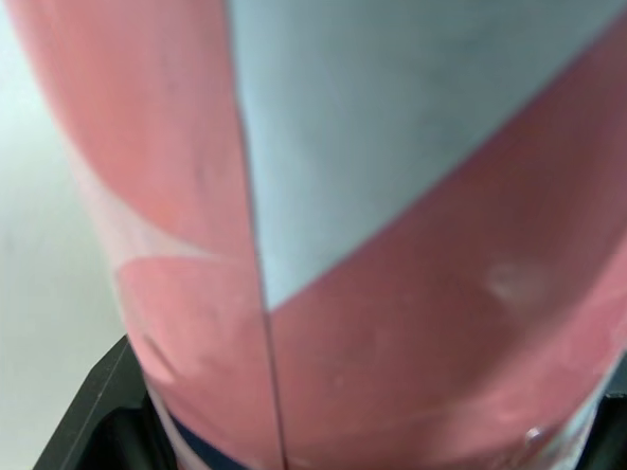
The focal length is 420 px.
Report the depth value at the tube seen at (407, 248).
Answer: 5.4 cm
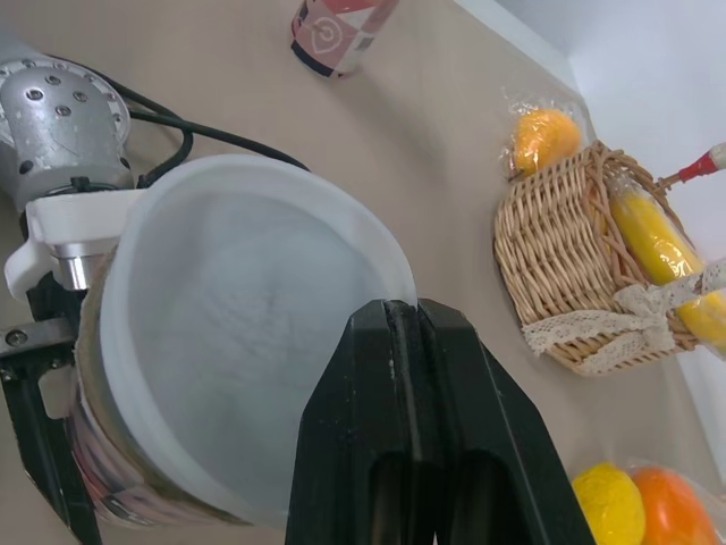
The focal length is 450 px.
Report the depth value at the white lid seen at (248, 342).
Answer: 11.1 cm
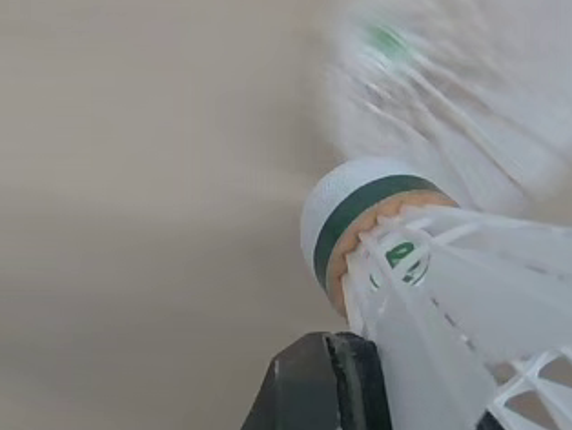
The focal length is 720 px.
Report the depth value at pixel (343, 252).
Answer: 11.3 cm
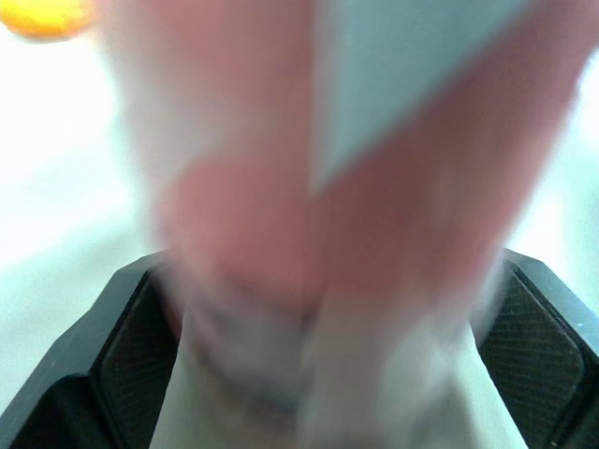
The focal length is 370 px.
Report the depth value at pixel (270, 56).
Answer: 4.7 cm
